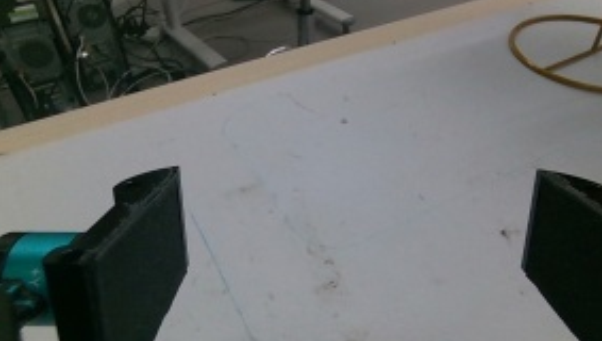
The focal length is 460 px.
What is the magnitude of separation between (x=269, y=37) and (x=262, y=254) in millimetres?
1712

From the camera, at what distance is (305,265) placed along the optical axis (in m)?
0.285

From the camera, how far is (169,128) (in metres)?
0.393

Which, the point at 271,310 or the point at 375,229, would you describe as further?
the point at 375,229

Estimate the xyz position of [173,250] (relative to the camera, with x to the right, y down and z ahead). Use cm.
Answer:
(-2.6, 1.6, 9.3)

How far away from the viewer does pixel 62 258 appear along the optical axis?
0.066 metres

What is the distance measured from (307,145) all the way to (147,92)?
0.176 m

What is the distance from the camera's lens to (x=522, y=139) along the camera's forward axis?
36.5 centimetres

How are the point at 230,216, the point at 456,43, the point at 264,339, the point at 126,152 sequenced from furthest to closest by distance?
the point at 456,43 > the point at 126,152 > the point at 230,216 > the point at 264,339

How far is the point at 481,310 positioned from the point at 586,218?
195 mm

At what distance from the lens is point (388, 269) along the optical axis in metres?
0.280

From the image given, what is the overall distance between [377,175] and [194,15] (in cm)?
193.0

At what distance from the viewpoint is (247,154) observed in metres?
0.364

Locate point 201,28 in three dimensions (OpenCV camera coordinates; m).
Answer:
(-0.426, -0.604, 1.981)

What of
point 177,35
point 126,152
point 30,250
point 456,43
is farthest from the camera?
point 177,35

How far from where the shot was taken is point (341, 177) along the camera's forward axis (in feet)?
1.115

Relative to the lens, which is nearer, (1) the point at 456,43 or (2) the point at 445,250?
(2) the point at 445,250

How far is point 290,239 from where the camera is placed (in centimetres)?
29.9

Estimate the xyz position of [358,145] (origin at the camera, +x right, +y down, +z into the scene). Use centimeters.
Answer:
(4.6, -1.9, 36.6)

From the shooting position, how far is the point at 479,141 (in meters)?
0.365

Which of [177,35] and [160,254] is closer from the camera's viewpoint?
[160,254]

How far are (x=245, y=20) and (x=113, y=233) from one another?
2074mm

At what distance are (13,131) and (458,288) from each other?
39.1 cm
